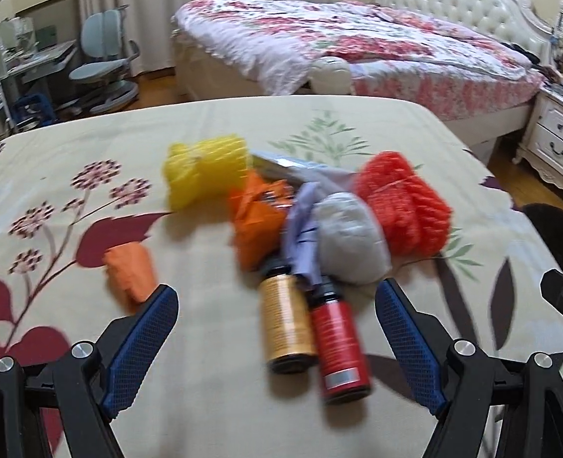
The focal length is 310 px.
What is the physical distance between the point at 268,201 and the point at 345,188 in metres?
0.07

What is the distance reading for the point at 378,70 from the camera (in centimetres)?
65.5

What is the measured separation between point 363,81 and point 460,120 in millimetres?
571

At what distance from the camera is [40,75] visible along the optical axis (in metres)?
1.29

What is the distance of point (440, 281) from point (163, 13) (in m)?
2.84

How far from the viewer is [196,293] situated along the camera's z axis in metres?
0.18

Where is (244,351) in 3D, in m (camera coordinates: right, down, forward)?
(-0.020, 0.066, 0.156)

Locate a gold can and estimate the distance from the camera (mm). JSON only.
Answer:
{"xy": [286, 325], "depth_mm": 147}

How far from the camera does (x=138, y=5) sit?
185.4 cm

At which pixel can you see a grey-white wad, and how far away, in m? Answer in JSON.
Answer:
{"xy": [351, 238], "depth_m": 0.161}

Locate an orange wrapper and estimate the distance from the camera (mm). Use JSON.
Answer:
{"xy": [259, 216], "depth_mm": 180}

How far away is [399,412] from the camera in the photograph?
0.427ft

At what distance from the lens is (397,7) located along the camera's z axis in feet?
6.85

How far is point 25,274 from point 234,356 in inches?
7.12

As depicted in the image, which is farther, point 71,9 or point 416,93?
point 71,9

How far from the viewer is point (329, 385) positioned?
12.6 cm

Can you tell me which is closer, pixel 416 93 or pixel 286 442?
pixel 286 442

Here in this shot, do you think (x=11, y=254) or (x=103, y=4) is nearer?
(x=11, y=254)

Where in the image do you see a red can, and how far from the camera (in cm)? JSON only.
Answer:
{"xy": [338, 348], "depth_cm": 13.8}

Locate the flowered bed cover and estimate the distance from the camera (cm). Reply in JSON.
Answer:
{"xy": [346, 42], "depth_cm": 67.8}

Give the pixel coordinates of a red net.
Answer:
(406, 203)

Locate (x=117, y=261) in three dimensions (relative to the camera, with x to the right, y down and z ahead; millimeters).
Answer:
(-104, 22, 174)

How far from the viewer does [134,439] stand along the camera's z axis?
114 millimetres
